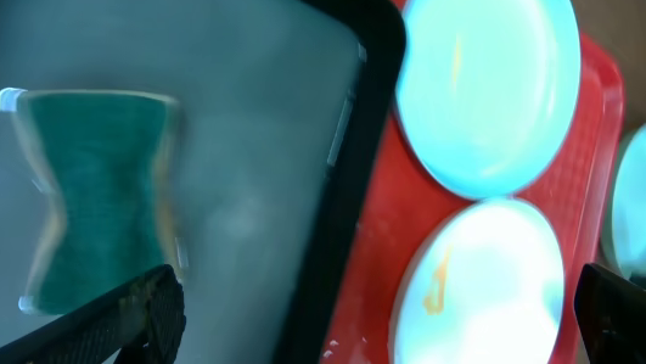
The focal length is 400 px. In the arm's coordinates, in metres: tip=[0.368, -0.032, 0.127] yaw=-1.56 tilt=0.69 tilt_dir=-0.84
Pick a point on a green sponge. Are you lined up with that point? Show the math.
Green sponge: pixel (99, 212)
Going straight down, the gripper lands at: (242, 201)
Gap right in the picture ~ -0.064 m
Gap up in the picture ~ 0.000 m
Picture right, in the arm's axes = (cos(yaw), sin(yaw)) = (cos(-1.56), sin(-1.56)) = (0.011, -1.000)
Picture up, in the arm's axes = (-sin(yaw), cos(yaw)) = (1.000, 0.011)
Move = gap right * picture right + gap up * picture up = -0.064 * (0.011, -1.000) + 0.000 * (1.000, 0.011) = (-0.001, 0.064) m
Target = tip + move = (0.368, -0.032) + (-0.001, 0.064) = (0.367, 0.032) m
Distance to move = sqrt((-0.001)**2 + 0.064**2) = 0.064 m
Lined up (within 0.02 m)? 0.064 >= 0.02, so no
